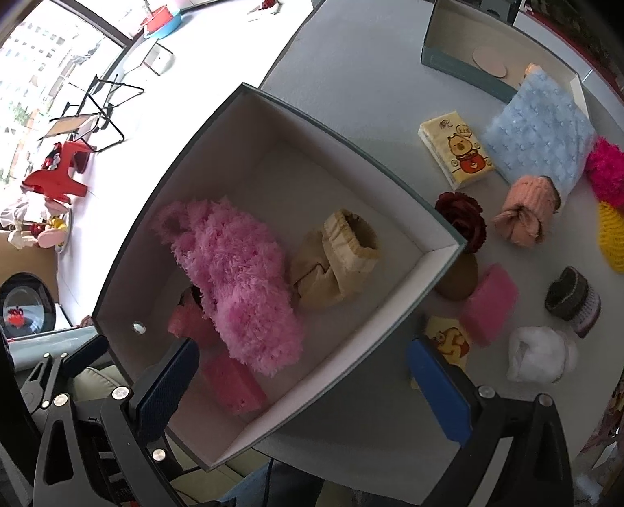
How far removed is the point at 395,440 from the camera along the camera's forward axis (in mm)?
203

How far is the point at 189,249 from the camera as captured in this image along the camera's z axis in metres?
0.19

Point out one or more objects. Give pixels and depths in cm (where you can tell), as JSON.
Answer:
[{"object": "big white-lined box", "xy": [439, 271], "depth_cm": 13.0}, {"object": "blue cloth", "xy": [541, 132]}, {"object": "peach sock roll", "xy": [527, 210]}, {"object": "table", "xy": [370, 92], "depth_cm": 24.0}, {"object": "fluffy pink cloth", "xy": [240, 283], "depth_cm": 18.4}, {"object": "pink sponge", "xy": [232, 383], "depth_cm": 22.2}]

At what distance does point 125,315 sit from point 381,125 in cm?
35.1

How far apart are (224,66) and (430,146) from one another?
131.5 centimetres

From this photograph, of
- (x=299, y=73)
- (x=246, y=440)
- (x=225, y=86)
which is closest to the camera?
(x=246, y=440)

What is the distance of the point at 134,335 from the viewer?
0.708ft

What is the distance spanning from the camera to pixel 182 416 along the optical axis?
0.593 feet

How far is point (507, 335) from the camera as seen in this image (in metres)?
0.19

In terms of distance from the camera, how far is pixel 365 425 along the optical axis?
21.2cm

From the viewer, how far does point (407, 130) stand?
22.9 centimetres

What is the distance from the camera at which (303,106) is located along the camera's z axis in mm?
255

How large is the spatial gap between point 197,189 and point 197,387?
0.691 feet

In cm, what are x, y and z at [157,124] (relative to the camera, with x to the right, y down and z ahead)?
(-82.9, -71.9, 104.3)

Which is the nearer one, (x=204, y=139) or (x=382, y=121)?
(x=204, y=139)

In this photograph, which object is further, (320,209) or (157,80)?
(157,80)

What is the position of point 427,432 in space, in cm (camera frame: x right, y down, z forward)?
(12.7, 18.9, 19.7)

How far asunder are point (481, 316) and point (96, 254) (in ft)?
4.96
